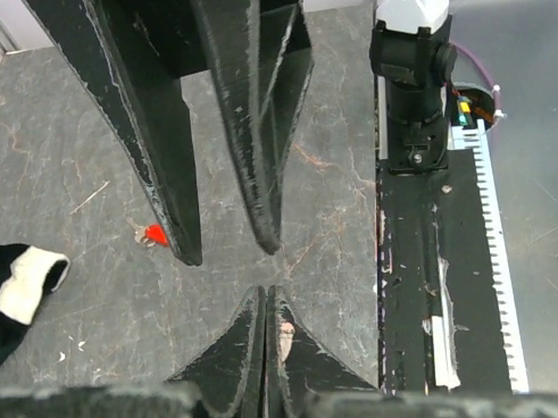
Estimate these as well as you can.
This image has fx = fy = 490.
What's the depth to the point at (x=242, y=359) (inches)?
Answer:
3.5 in.
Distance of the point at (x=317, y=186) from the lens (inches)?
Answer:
24.1 in.
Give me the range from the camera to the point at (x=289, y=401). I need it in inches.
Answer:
2.6 in.
